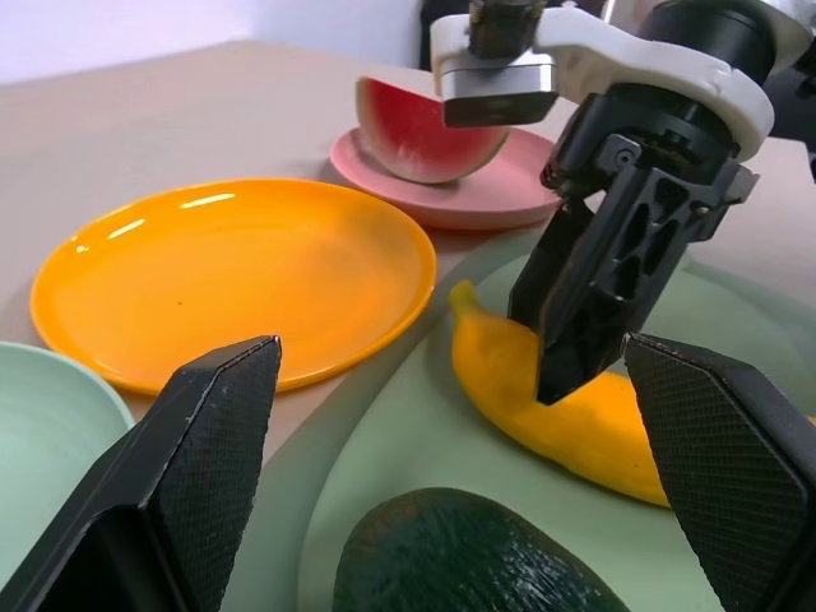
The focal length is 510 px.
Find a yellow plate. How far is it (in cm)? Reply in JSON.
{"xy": [230, 274], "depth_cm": 28.4}
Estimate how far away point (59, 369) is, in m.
0.198
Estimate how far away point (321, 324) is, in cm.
25.1
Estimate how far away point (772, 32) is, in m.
0.161
